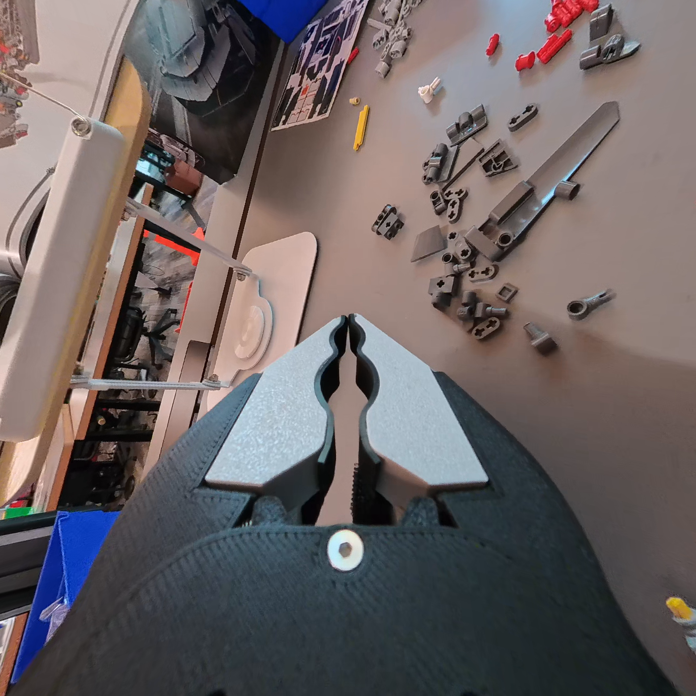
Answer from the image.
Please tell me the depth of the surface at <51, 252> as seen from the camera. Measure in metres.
About 0.177 m from the camera.

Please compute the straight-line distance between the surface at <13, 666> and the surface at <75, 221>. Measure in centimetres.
My estimate is 218.1 cm.

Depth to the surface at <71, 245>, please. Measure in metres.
I'd estimate 0.185 m.

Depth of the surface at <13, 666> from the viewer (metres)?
That's 1.244 m.

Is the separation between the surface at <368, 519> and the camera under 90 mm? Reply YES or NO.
NO.

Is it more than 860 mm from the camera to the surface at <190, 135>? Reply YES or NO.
NO.

